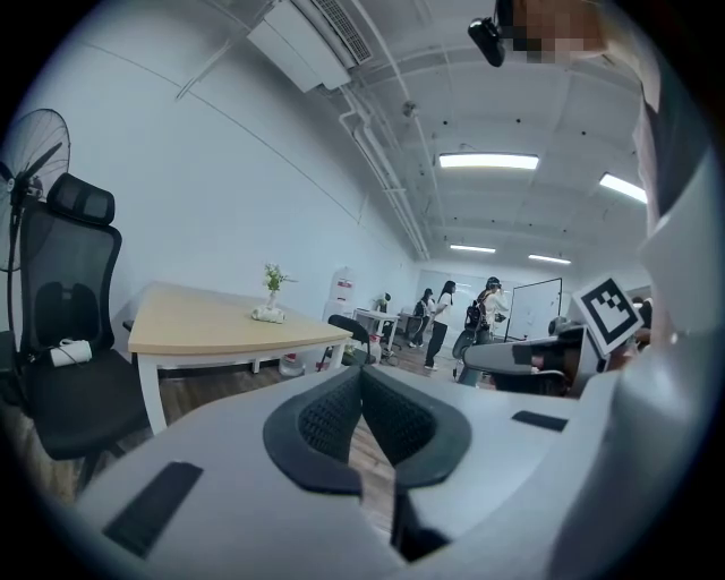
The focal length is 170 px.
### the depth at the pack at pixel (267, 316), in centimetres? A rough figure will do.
~78 centimetres

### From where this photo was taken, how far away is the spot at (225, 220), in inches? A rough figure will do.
~42 inches

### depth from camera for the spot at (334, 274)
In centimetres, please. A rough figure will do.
~229 centimetres

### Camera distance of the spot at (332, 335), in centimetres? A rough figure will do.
~86 centimetres

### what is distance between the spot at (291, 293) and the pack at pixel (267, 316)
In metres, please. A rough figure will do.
~1.02 metres

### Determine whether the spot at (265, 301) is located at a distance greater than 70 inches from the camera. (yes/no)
no

